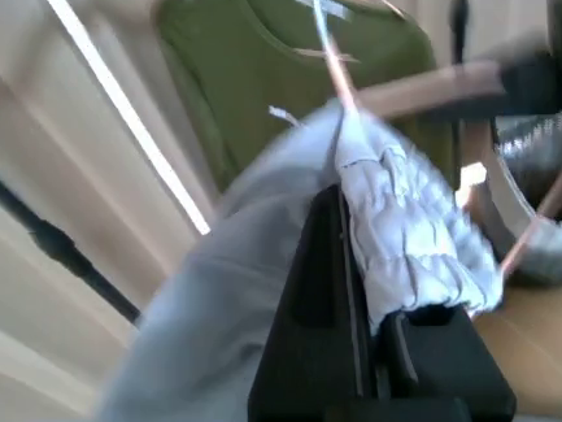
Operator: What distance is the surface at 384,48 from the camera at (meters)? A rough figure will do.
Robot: Approximately 0.49 m
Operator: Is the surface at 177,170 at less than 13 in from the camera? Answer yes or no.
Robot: No
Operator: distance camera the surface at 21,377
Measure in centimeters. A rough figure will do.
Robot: Approximately 92 cm
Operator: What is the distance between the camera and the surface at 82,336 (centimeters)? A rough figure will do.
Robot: Approximately 96 cm
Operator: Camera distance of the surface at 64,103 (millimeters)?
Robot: Approximately 665 mm
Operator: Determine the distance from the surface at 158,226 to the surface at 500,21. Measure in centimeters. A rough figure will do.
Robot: Approximately 100 cm
